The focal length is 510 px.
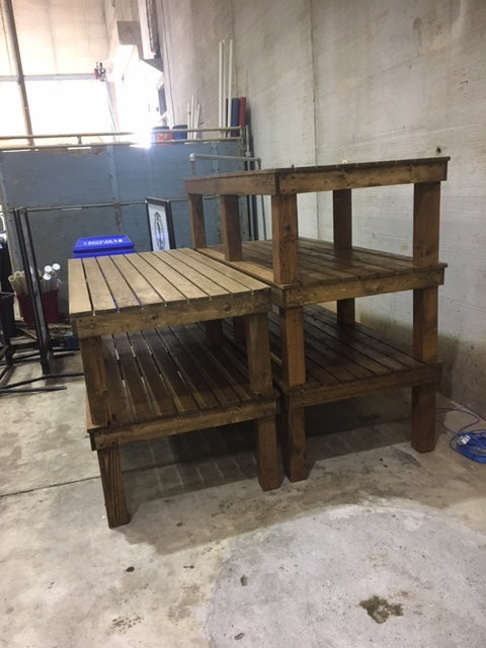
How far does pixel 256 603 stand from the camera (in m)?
1.70

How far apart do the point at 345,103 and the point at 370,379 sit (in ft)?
7.54

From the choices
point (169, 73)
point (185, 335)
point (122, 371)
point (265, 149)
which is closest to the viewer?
point (122, 371)

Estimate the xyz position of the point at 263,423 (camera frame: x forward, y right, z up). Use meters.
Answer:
(2.28, 0.09, -0.44)

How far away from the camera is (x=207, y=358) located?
110 inches

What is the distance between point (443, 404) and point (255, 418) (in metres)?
1.39

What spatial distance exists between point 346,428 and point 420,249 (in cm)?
110

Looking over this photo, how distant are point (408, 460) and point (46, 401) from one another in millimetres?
2455

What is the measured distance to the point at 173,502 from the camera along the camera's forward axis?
231cm

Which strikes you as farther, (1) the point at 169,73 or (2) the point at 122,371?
(1) the point at 169,73

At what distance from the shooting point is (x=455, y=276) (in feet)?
9.48

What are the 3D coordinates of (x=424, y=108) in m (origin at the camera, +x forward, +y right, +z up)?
(2.90, 1.03, 1.21)

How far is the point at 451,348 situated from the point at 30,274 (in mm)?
3037

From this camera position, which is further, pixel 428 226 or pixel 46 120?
pixel 46 120

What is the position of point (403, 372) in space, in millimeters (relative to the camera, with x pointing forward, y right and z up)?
(2402, 750, -225)

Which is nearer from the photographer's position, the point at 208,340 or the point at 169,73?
the point at 208,340

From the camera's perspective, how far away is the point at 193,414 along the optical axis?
7.13ft

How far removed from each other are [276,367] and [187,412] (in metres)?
0.58

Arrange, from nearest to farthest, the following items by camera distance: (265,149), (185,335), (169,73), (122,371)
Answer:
(122,371)
(185,335)
(265,149)
(169,73)

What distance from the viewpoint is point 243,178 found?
230cm

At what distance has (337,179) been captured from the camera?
206 centimetres

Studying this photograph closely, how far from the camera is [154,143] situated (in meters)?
5.75

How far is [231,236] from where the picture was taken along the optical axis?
9.33ft
